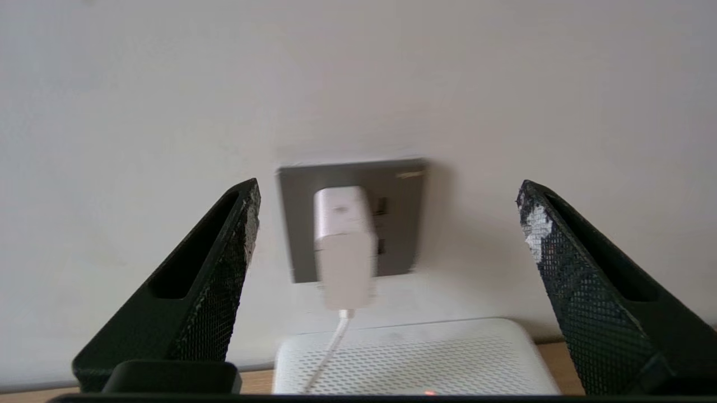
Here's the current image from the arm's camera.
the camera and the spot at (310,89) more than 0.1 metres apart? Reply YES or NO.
YES
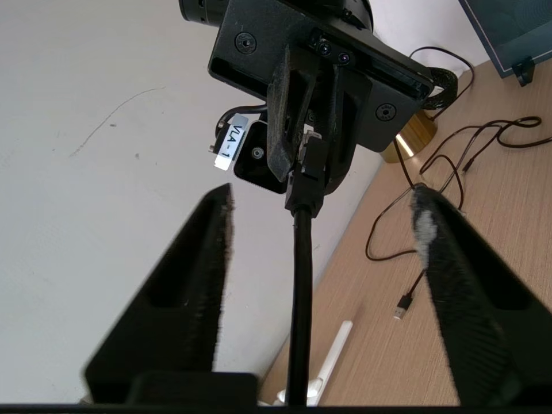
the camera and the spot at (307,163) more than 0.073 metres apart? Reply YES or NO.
YES
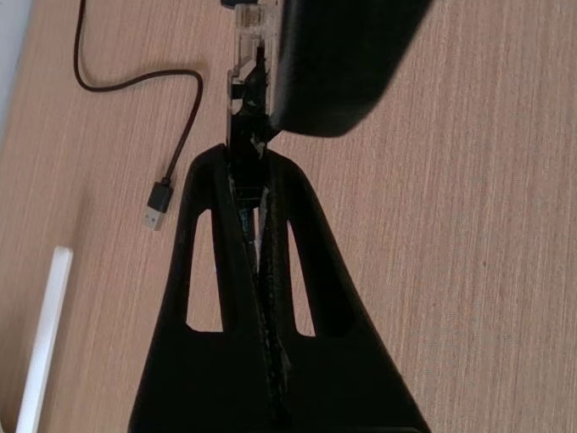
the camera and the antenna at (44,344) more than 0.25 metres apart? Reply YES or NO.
YES
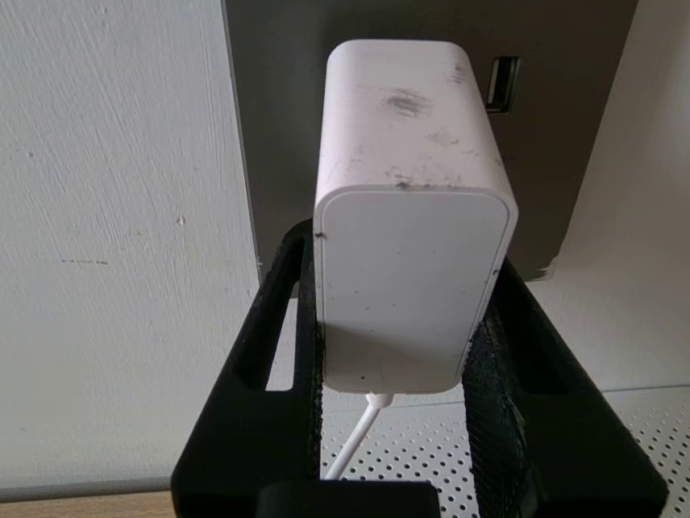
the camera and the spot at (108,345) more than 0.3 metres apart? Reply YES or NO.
NO
